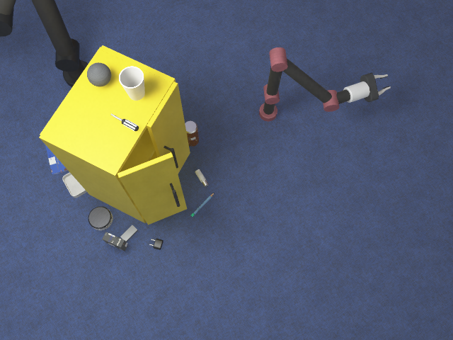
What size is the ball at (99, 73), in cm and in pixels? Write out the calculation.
Real size ≈ 6.4 cm
Opposite edges: (99, 62), (99, 86)
Size in the image = 86 - 62 = 24 px
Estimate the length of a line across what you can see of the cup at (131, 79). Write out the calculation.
Real size ≈ 8.9 cm
Opposite edges: (130, 66), (133, 99)
Size in the image = sqrt((133 - 130)^2 + (99 - 66)^2) = 33 px
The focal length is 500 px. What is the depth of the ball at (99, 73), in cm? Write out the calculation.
Depth = focal length * real size / size in the image = 500 * 6.4 / 24 = 133.3 cm
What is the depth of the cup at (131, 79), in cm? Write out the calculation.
Depth = focal length * real size / size in the image = 500 * 8.9 / 33 = 134.8 cm
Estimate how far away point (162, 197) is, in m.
1.644
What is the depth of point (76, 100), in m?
1.423
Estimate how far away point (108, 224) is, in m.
1.841
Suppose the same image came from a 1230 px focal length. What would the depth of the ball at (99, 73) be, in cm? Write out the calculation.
Depth = focal length * real size / size in the image = 1230 * 6.4 / 24 = 328.0 cm
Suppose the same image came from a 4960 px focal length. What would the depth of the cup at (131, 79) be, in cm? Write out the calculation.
Depth = focal length * real size / size in the image = 4960 * 8.9 / 33 = 1337.7 cm
